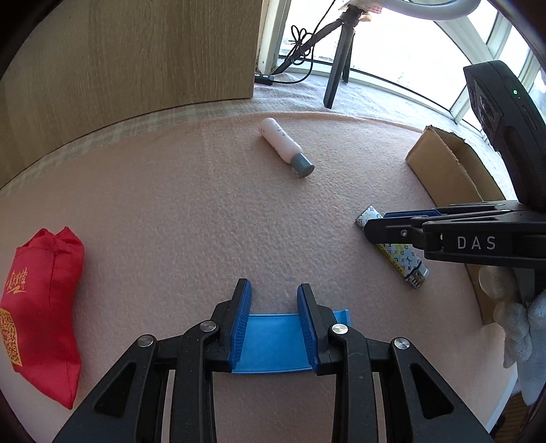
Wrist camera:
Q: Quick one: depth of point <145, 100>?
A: About 18.7 cm
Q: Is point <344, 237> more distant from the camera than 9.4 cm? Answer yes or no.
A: Yes
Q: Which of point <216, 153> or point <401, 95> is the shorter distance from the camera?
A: Point <216, 153>
